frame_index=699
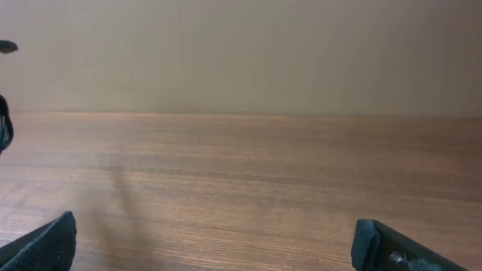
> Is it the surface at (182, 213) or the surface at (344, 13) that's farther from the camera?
surface at (344, 13)
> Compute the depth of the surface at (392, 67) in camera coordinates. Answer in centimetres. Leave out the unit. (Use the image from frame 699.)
55.9
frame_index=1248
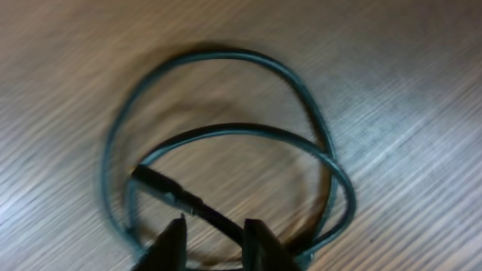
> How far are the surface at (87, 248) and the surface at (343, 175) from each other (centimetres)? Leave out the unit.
15.4
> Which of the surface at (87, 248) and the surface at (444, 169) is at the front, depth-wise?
surface at (87, 248)
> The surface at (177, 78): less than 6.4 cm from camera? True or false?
false
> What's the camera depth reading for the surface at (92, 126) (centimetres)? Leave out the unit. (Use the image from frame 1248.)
14.8
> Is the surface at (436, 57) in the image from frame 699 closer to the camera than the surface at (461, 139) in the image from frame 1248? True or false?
false
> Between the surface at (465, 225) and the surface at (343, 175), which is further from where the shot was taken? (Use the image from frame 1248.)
surface at (465, 225)
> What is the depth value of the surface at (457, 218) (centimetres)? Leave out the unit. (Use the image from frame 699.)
35.3
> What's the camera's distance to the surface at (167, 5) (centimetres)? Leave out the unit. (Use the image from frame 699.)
55.4
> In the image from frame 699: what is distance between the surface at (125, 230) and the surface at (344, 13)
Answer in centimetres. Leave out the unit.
49.1
